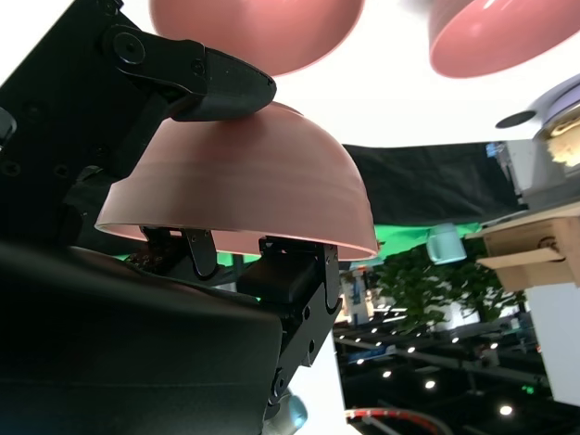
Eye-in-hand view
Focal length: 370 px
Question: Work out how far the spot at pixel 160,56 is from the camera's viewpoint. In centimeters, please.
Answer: 8.0 cm.

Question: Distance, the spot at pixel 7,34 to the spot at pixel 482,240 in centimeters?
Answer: 213.4 cm.

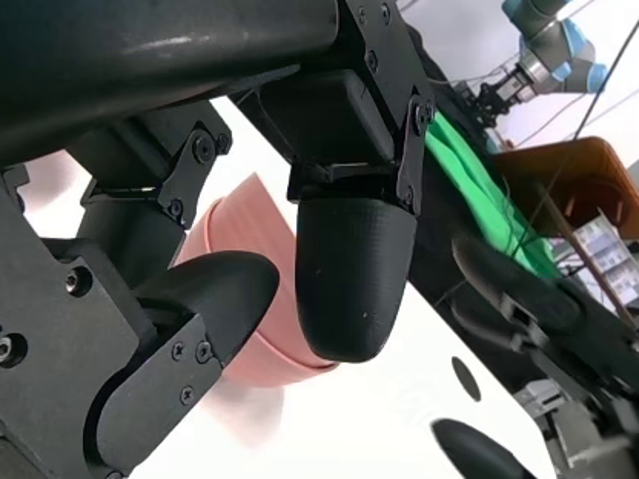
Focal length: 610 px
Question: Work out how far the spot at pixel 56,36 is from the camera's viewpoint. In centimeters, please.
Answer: 6.2 cm.

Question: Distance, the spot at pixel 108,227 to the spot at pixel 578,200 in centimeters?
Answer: 117.0 cm.

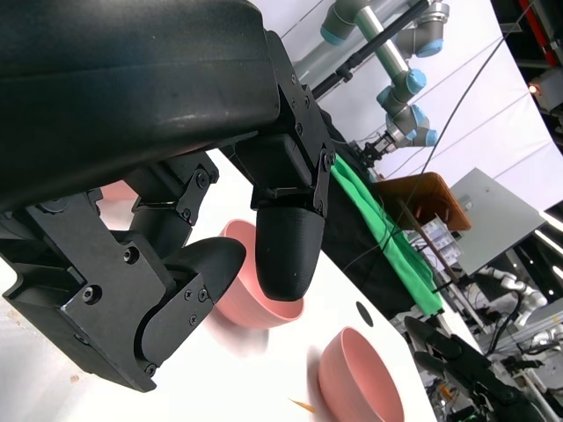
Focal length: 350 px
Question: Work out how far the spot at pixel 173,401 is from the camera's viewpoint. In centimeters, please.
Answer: 23.3 cm.

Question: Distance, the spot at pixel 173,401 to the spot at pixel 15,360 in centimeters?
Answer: 9.9 cm.

